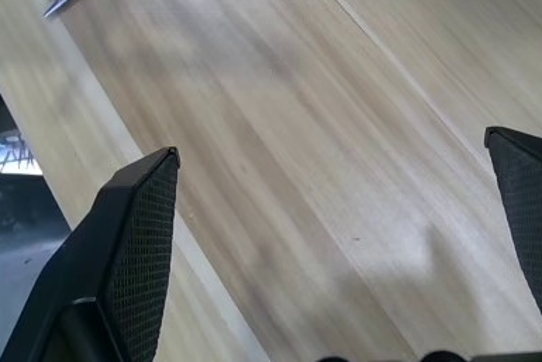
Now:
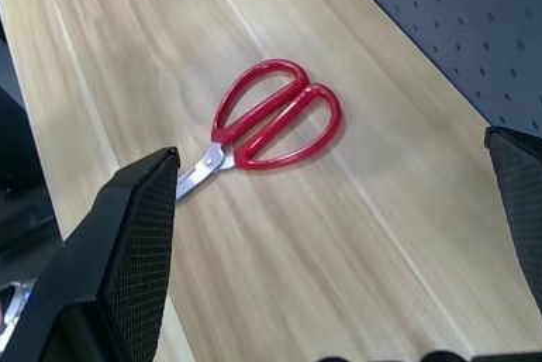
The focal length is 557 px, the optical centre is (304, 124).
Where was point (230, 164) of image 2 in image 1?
out of view
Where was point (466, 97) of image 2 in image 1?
out of view
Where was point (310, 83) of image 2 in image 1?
out of view
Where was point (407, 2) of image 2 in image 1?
out of view
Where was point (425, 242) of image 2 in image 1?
out of view
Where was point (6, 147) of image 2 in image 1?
out of view
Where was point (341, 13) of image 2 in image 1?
out of view
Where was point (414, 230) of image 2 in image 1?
out of view
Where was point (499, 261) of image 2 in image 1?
out of view
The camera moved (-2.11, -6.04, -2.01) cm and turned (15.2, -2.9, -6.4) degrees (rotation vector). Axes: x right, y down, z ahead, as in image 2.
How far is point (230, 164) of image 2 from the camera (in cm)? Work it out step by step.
Match in image 1: out of view, so can't triangulate
Depth by eye ≈ 38.9 cm
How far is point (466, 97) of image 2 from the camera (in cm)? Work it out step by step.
Match in image 1: out of view, so can't triangulate
Depth by eye ≈ 38.4 cm
